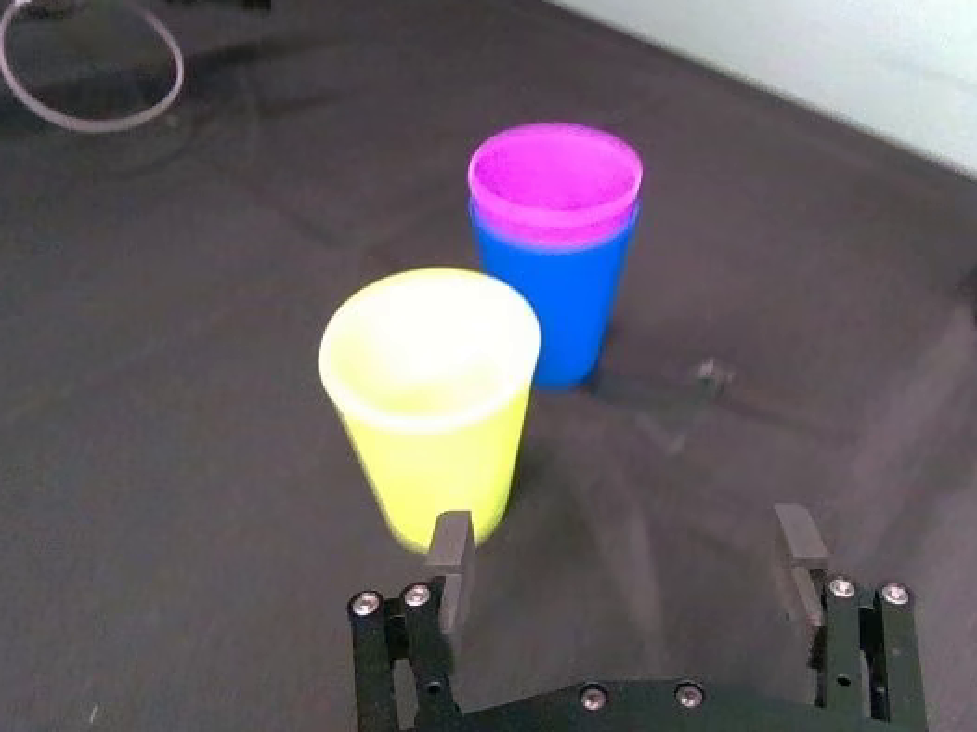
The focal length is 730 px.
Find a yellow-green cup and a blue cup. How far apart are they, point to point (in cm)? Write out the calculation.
Yellow-green cup: at (429, 352), depth ≈ 25.3 cm
Blue cup: at (565, 281), depth ≈ 26.8 cm
Gap across the image ≈ 5.3 cm
Depth gap = 26.8 − 25.3 = 1.5 cm
Distance = √(gap across the image² + depth gap²) = √(5.3² + 1.5²) = 5.5 cm
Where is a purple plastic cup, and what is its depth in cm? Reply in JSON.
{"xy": [550, 183], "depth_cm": 30.8}
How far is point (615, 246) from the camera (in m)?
0.269
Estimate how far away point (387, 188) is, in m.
0.423
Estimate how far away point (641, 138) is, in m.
0.486
